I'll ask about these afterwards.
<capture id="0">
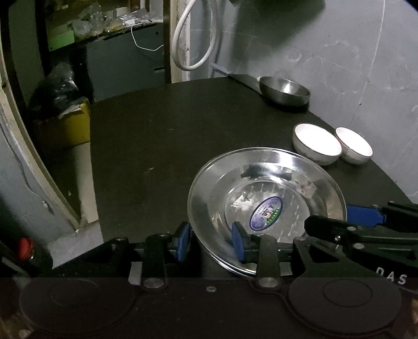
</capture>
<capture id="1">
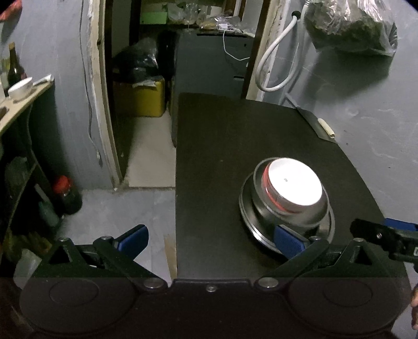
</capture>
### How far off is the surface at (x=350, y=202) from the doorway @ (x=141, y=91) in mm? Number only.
1664

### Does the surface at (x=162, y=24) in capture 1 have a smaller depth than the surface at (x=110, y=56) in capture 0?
no

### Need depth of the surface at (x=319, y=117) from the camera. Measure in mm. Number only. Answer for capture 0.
411

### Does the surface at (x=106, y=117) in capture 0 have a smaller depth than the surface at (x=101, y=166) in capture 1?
yes

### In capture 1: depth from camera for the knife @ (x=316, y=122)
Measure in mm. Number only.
569

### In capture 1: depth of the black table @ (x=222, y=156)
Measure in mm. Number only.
374

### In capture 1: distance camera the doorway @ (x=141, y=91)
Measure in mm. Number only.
1490

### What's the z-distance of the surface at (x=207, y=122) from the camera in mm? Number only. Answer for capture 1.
451

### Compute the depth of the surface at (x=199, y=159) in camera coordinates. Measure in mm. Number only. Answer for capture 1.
359

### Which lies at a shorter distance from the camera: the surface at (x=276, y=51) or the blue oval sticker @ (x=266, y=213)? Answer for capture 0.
blue oval sticker @ (x=266, y=213)

